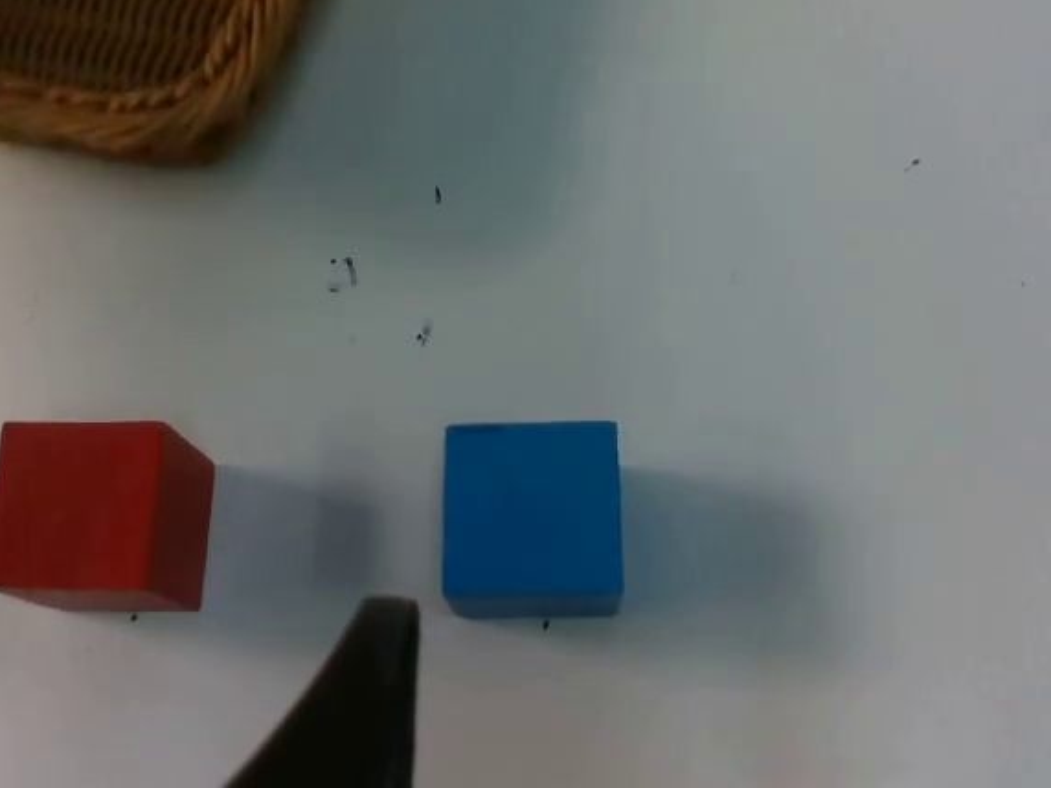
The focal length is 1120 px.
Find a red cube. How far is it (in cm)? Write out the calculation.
Position in the image: (94, 513)
Endpoints: (96, 423), (96, 610)
Span in pixels = 610 - 423 = 187 px
Real span ≈ 5.9 cm
Distance = focal length · real span / span in pixels = 1120 · 5.9 / 187 = 35.3 cm
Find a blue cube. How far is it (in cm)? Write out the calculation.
Position in the image: (530, 517)
Endpoints: (441, 521), (621, 521)
Span in pixels = 621 - 441 = 180 px
Real span ≈ 5.1 cm
Distance = focal length · real span / span in pixels = 1120 · 5.1 / 180 = 31.7 cm
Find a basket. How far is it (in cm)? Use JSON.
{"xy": [94, 37], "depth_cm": 43.7}
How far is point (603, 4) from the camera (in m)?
0.43
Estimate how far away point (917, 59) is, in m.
0.41
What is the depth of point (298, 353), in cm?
39.5
